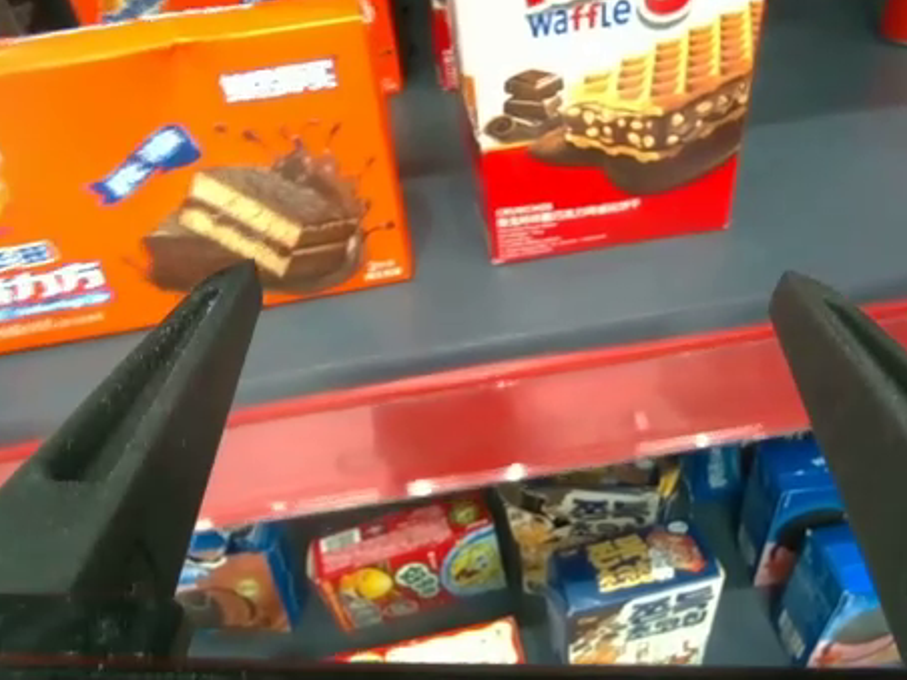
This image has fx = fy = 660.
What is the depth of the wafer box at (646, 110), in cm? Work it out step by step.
Real size ≈ 9.9 cm
Opposite edges: (468, 110), (747, 110)
Size in the image = 747 - 468 = 279 px
Depth = focal length · real size / size in the image = 660 · 9.9 / 279 = 23.4 cm
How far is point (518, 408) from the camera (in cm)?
21.4
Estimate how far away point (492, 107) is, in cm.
21.6
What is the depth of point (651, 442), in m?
0.219
